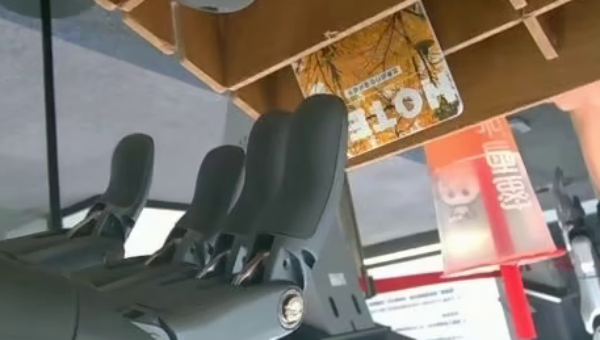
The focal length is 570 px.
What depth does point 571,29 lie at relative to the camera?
0.199 m

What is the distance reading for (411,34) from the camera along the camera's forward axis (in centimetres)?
19.9

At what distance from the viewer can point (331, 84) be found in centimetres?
21.4

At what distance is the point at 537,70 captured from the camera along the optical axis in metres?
0.204

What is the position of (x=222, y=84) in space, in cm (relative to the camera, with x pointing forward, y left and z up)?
(21.4, 3.0, 3.2)

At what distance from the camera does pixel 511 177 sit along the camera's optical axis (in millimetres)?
449

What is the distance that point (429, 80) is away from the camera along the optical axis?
19.8cm

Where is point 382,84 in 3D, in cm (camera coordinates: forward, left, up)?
(20.6, -2.9, 3.1)

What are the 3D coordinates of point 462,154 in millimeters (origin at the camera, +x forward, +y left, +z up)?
(464, -130, 13)

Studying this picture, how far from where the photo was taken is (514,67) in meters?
0.208

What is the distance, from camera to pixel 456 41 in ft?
0.637

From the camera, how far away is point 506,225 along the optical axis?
1.438 feet
